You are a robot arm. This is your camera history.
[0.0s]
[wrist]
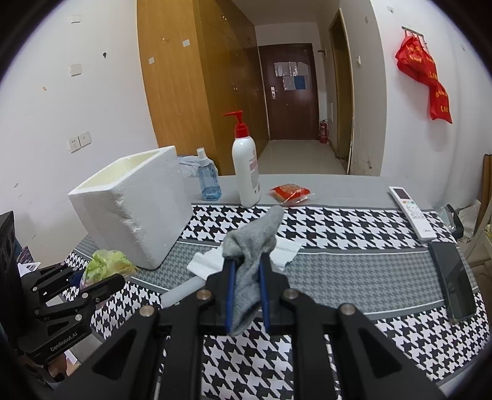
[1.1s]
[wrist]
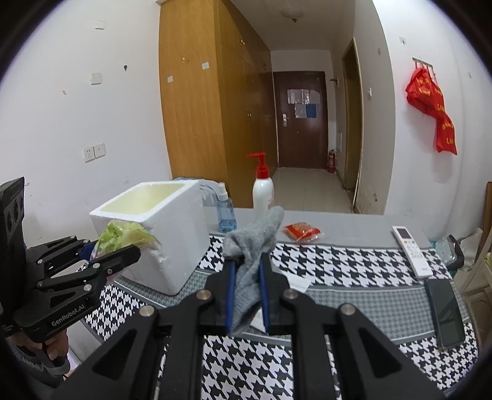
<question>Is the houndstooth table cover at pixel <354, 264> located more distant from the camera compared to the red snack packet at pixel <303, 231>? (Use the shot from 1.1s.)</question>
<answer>no</answer>
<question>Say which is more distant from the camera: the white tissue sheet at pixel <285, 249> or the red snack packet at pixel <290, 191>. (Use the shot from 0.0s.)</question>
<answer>It's the red snack packet.</answer>
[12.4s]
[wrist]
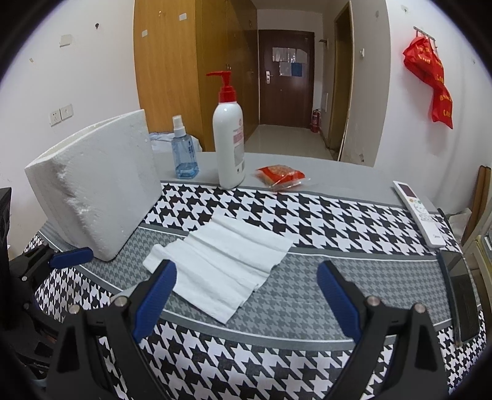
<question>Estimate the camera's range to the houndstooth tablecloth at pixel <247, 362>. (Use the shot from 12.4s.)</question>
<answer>11.7 cm, roughly.</answer>
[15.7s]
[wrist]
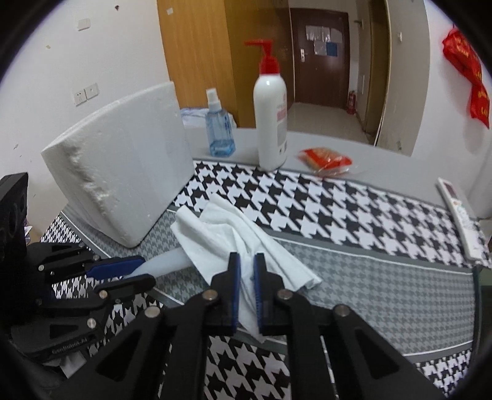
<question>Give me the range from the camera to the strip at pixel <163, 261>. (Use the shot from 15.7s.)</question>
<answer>It's roughly 14.0 cm from the lens.</answer>
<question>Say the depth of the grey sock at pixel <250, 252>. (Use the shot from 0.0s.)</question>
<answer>The depth is 10.7 cm.</answer>
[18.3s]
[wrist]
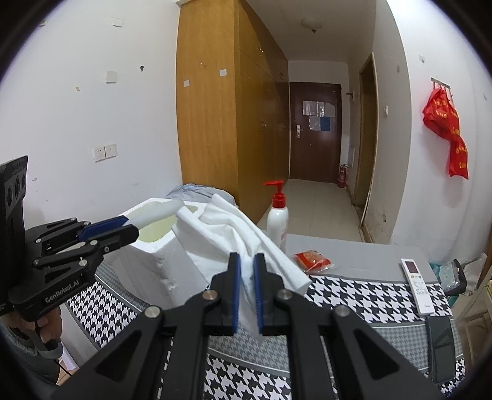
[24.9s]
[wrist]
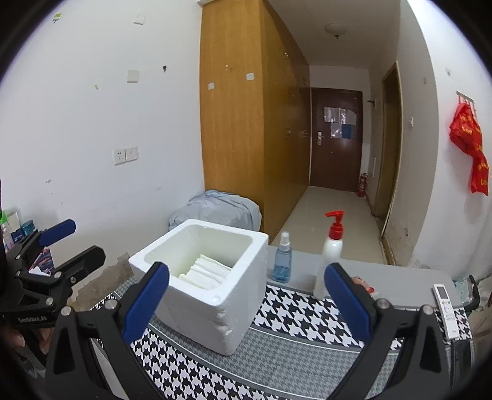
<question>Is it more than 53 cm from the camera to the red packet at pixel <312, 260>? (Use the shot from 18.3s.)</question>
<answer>no</answer>
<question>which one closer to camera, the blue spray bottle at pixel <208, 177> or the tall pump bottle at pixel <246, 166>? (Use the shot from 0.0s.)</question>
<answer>Looks like the tall pump bottle.</answer>
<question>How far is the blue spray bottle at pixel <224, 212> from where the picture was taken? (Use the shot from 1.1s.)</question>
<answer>Close to 44.6 cm.</answer>
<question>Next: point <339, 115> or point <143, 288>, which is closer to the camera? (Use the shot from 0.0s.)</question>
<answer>Point <143, 288> is nearer the lens.</answer>
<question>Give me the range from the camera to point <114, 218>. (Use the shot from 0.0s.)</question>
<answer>Somewhere near 21.5 cm.</answer>
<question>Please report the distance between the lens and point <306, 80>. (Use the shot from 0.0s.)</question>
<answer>It's about 271.5 cm away.</answer>
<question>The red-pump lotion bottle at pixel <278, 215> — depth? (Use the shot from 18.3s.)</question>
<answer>I'd say 35.4 cm.</answer>
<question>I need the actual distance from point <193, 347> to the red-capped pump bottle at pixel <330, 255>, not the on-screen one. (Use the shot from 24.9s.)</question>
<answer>About 29.4 cm, straight-line.</answer>
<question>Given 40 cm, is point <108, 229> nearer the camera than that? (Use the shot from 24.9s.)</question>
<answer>no</answer>
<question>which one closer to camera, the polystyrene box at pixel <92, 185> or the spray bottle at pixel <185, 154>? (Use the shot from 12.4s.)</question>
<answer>The polystyrene box sits closer.</answer>
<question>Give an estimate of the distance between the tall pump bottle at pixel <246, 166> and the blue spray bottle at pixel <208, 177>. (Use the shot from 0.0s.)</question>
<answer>My estimate is 10.8 cm.</answer>
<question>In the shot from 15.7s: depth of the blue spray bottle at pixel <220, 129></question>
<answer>About 29.6 cm from the camera.</answer>
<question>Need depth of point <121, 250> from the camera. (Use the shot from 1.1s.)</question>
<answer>13.5 cm from the camera.</answer>
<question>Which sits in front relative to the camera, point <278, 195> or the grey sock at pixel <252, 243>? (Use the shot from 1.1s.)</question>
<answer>The grey sock at pixel <252, 243> is closer.</answer>
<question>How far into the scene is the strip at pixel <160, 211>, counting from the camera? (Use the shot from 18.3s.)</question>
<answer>16.4 cm.</answer>
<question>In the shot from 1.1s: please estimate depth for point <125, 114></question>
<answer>Looks like 102.0 cm.</answer>
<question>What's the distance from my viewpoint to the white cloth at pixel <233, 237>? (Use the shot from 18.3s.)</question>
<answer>12.6 cm, roughly.</answer>
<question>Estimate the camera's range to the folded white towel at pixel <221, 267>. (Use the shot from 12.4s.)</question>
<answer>Close to 18.9 cm.</answer>
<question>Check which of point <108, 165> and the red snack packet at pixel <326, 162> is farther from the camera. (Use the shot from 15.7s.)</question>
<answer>I'd go with the red snack packet at pixel <326, 162>.</answer>
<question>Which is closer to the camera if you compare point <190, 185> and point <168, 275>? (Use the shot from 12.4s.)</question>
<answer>Point <168, 275> is closer to the camera.</answer>
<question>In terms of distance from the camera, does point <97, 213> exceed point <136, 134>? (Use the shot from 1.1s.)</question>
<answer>no</answer>
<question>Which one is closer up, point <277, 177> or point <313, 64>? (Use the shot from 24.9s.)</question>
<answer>Looks like point <277, 177>.</answer>
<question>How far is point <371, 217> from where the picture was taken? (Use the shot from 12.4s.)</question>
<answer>24.8 cm from the camera.</answer>
